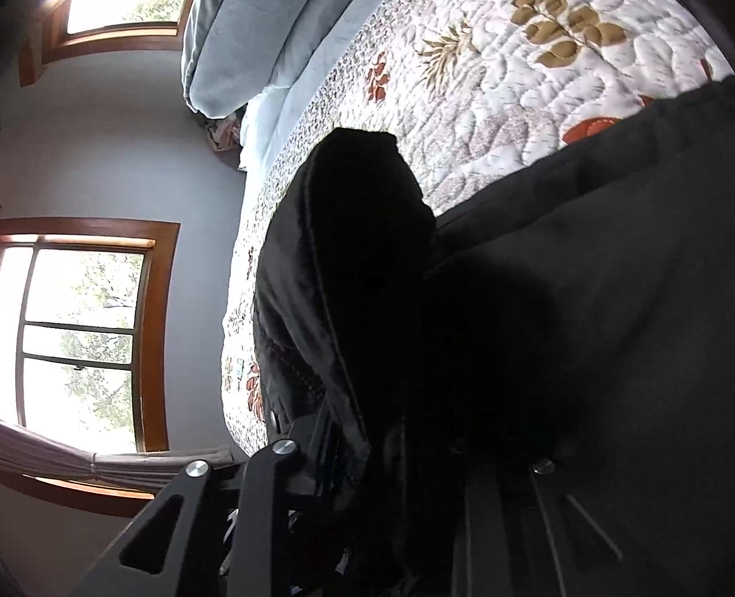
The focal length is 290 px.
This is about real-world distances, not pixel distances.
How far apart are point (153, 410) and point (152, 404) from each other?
1.18 inches

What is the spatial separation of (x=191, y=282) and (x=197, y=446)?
2.916ft

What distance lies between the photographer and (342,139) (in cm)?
7.9

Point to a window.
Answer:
(80, 325)

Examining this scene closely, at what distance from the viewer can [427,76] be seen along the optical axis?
0.562 ft

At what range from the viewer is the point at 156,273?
1.31 meters

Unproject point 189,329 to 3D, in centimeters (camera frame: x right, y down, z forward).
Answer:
(-95.1, 15.1, 135.2)

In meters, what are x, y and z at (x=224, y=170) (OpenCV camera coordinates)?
(-0.966, -0.885, 1.695)

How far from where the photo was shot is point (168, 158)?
4.801 feet

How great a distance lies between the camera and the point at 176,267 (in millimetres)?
1383

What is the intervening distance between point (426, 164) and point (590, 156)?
111 mm

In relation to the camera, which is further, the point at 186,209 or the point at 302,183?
the point at 186,209

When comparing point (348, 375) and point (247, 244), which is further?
point (247, 244)

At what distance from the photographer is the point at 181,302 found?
1362 millimetres

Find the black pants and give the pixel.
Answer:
[562, 278]

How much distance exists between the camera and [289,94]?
2.457ft

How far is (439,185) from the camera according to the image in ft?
0.55

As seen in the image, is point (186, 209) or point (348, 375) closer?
point (348, 375)

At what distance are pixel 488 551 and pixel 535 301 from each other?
8.1cm
